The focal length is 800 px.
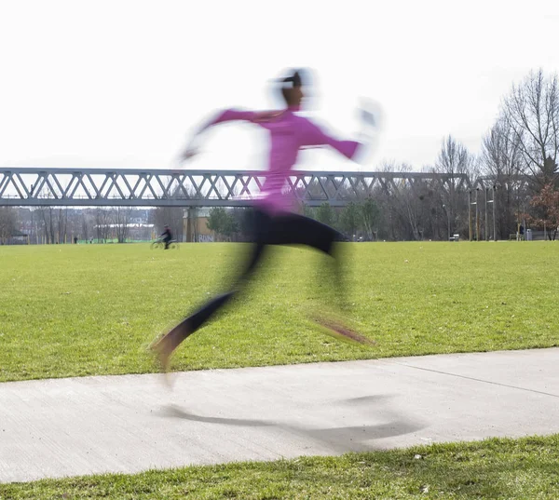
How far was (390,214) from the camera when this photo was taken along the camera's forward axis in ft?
23.2

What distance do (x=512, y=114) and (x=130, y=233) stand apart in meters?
16.1

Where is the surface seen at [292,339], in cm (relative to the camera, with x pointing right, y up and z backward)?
(17, -118, -1057)

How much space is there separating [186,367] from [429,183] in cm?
334

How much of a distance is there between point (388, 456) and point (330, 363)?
3.76m

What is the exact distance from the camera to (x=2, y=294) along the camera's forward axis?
17719 millimetres

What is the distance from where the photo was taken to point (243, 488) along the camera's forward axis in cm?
426

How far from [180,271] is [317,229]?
2154 centimetres

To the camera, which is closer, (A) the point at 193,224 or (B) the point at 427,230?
(A) the point at 193,224

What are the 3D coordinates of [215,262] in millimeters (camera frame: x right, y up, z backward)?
(-2605, -494, -32688)

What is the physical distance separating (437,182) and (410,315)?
21.4ft

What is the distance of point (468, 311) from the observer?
13.6 meters

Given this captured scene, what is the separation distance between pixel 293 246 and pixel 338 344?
16.6 feet

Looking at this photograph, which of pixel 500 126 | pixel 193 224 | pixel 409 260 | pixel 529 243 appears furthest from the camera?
pixel 529 243

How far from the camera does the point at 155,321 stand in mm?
12781

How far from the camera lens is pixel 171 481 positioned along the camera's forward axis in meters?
4.42

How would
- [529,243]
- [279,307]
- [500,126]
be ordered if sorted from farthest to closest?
[529,243] > [500,126] > [279,307]

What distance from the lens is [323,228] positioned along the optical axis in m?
5.34

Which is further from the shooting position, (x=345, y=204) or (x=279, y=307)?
(x=279, y=307)

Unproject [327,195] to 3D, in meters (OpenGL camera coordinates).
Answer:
(0.36, 0.41, -5.93)

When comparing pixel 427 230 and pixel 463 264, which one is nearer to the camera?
pixel 427 230

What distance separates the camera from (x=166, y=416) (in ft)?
19.6

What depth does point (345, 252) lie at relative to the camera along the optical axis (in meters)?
5.48
